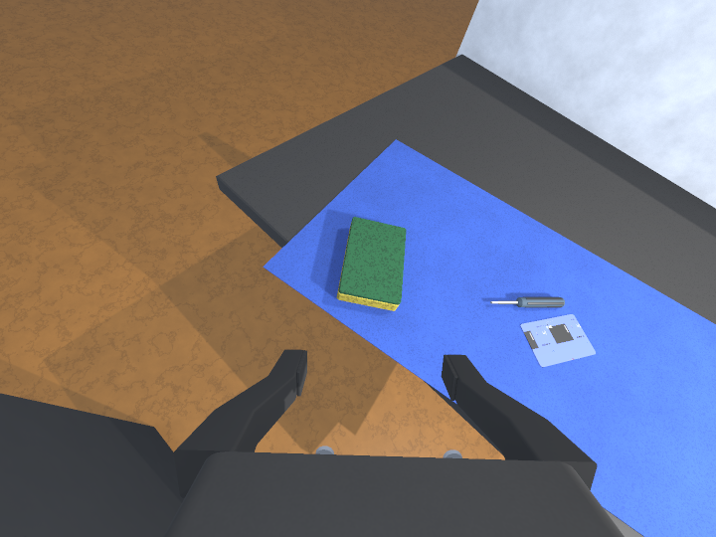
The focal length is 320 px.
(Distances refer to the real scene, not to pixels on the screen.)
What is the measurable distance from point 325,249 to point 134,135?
1496 mm

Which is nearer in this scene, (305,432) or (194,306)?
(305,432)

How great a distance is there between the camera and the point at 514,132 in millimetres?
618

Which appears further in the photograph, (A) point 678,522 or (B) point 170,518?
(B) point 170,518

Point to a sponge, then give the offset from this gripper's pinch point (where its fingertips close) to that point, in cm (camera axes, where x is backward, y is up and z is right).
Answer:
[373,265], offset (-22.0, 5.0, 1.0)

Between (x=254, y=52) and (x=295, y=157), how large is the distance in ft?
6.24

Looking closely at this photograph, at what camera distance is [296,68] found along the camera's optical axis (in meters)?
1.90

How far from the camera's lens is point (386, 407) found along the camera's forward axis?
1021mm

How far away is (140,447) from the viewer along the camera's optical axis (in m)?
0.69

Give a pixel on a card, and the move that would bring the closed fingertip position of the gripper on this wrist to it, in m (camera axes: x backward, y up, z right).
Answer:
(557, 340), offset (-0.240, -0.044, 0.239)

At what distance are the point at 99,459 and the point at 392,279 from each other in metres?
0.56

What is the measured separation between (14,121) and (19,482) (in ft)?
5.56

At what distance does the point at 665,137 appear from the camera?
0.60 m

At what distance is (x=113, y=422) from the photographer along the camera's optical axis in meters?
0.67

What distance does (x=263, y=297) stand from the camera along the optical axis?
113.3cm

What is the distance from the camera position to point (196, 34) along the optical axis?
1.90m

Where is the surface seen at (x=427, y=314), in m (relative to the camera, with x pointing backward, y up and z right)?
(-0.380, -0.055, 0.083)

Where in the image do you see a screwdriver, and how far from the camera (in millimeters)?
(535,302), 402 millimeters

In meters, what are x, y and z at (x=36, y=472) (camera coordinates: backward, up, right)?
(-0.366, -0.236, -0.371)

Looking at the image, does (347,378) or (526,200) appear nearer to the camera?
(526,200)
